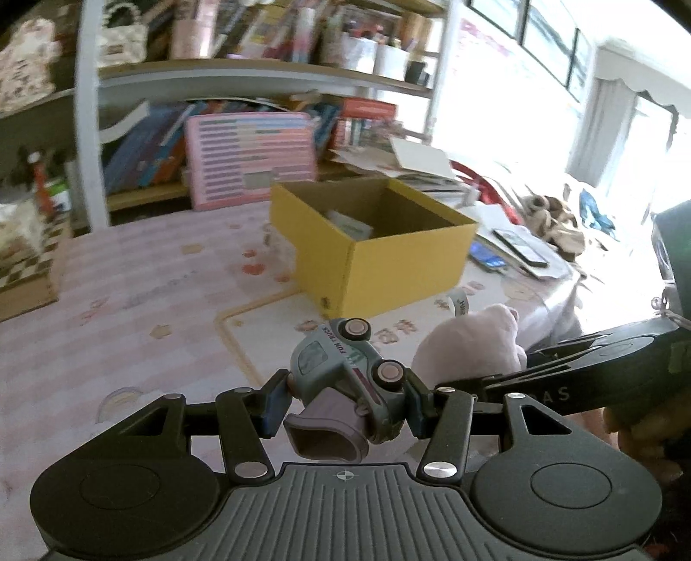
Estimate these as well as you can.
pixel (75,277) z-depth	378 mm
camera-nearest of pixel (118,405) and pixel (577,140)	pixel (118,405)
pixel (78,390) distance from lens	241 mm
